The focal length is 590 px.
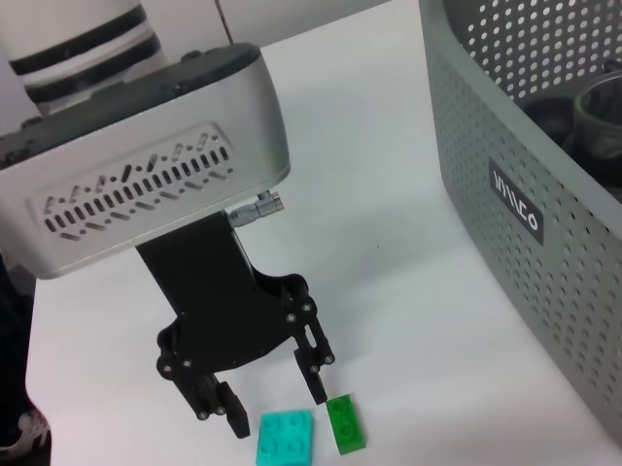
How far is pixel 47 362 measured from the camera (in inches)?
17.60

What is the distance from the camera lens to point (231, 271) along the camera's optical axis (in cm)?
26.6

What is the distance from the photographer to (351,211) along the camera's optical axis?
48.1 centimetres

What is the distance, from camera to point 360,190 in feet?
1.629

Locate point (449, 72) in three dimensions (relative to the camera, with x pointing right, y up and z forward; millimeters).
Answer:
(76, 94, 339)

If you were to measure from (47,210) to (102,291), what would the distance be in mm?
300

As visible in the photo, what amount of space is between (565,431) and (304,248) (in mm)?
225

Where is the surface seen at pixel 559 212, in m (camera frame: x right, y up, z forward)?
(0.107, 0.010, 0.262)

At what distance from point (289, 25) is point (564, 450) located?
608 millimetres

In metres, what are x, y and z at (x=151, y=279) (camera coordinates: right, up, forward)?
(-0.136, -0.036, 0.483)

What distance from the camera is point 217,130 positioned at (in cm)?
20.2

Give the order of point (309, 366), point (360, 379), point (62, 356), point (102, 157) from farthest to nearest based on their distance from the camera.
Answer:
point (62, 356)
point (360, 379)
point (309, 366)
point (102, 157)

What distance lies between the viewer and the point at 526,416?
33.2 centimetres

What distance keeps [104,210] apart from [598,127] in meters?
0.281

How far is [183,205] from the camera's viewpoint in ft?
0.708

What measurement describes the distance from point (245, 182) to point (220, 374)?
22.2 cm

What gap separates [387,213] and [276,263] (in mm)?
97

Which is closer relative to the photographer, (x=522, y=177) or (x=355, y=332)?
(x=522, y=177)

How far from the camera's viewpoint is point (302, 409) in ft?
1.209

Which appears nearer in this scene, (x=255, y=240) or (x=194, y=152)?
(x=194, y=152)

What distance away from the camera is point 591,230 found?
24.1cm

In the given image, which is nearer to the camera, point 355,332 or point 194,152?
point 194,152

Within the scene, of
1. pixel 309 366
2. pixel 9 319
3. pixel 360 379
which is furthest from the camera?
pixel 9 319
